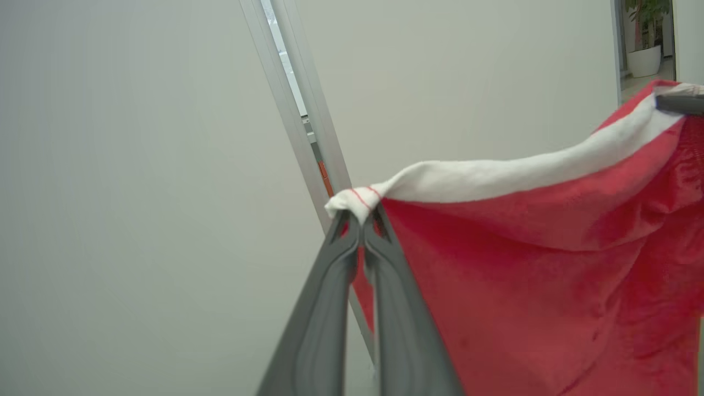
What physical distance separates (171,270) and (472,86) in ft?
2.154

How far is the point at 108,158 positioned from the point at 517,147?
779mm

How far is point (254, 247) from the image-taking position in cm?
45.2

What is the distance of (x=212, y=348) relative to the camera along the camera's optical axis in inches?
17.63

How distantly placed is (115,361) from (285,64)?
0.543 meters

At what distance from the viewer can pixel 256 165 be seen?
0.436m

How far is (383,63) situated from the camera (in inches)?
19.33

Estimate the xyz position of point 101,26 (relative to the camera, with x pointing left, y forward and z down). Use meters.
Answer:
(0.341, 0.346, -0.223)

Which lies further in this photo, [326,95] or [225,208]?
[326,95]

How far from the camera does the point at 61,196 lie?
353 mm

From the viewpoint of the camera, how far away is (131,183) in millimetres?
380

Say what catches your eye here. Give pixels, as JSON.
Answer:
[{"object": "white band", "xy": [494, 179]}, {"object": "red garment", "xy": [522, 263]}]

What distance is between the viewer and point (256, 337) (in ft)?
1.546

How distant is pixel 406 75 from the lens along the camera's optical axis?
0.509 m

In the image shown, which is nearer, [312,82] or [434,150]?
[312,82]

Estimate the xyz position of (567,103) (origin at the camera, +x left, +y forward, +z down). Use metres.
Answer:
(-0.556, 0.671, -0.220)

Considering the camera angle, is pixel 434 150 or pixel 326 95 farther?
pixel 434 150

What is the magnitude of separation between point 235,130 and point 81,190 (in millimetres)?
226
